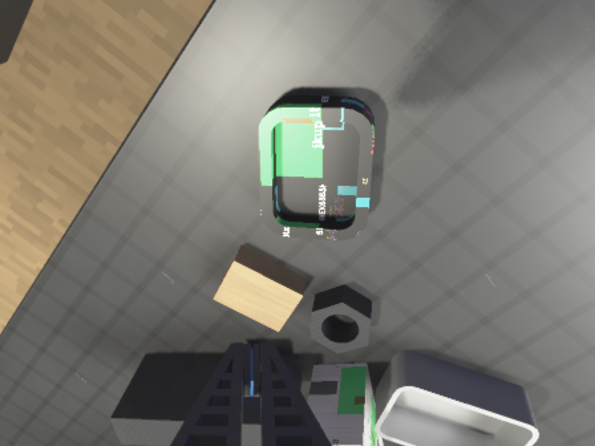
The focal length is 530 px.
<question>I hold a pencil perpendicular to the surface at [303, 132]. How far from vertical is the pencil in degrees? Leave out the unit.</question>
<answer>0</answer>
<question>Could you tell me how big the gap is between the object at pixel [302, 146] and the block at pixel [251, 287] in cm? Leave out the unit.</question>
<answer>3</answer>
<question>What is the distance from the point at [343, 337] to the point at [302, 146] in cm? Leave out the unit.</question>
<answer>14</answer>
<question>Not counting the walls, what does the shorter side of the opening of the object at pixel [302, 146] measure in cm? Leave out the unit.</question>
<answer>5</answer>
